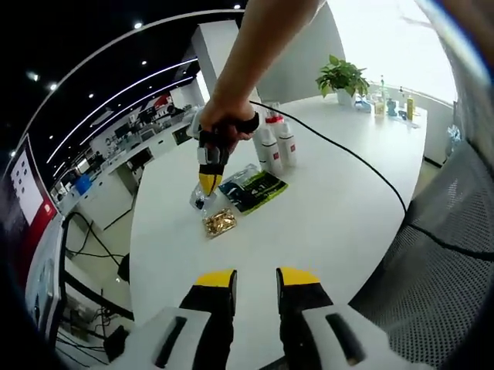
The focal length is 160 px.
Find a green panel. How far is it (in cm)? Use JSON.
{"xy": [254, 190], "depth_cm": 36.3}
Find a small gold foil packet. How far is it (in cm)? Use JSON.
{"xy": [219, 223], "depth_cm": 31.2}
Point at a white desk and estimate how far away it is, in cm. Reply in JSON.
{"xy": [331, 207], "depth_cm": 27.0}
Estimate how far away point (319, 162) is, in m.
0.39
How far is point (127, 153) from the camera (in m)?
2.39
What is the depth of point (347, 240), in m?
0.21
